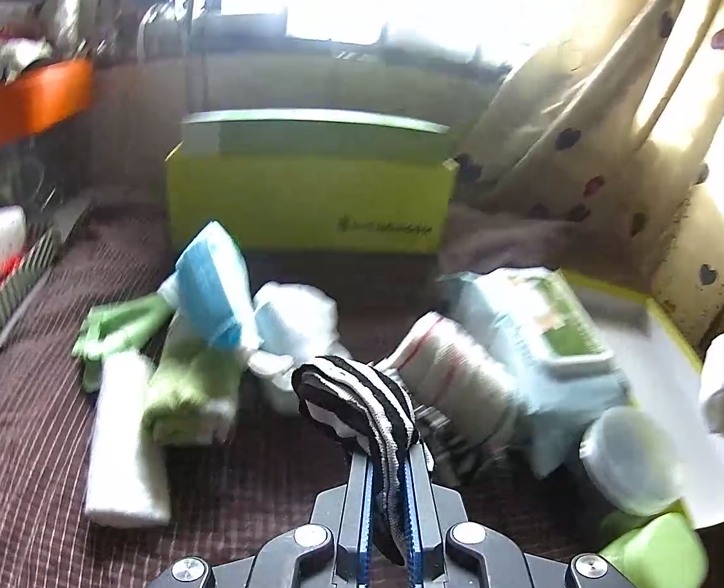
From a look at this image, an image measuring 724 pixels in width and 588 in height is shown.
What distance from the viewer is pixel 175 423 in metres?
0.181

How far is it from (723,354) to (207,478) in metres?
0.286

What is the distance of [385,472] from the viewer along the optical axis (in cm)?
10.3

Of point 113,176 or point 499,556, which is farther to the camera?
point 113,176

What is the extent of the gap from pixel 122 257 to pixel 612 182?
0.718 meters

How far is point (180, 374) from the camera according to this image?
19.6cm

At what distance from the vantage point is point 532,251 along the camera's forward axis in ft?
1.347

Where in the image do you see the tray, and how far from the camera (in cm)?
(683, 389), 30.6 cm

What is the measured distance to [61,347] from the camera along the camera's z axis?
23.9 centimetres

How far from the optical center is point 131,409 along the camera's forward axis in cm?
18.6

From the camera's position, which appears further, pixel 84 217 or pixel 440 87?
pixel 440 87

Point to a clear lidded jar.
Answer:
[631, 460]

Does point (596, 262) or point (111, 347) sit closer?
point (111, 347)

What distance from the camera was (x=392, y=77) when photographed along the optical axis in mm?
513

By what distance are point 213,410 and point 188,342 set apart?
56 mm

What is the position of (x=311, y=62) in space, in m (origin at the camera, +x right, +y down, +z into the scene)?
(-0.073, -0.329, 0.490)

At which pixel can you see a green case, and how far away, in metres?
(663, 556), 0.114 metres

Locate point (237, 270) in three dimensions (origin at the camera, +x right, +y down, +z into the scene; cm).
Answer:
(-7.6, -1.6, 23.5)

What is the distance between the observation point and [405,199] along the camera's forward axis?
37.3 cm

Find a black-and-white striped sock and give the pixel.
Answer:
(360, 398)

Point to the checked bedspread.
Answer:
(31,543)

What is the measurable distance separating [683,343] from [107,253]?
60.6 centimetres

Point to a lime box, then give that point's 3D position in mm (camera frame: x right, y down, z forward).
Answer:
(309, 195), at (-48, -91, 355)
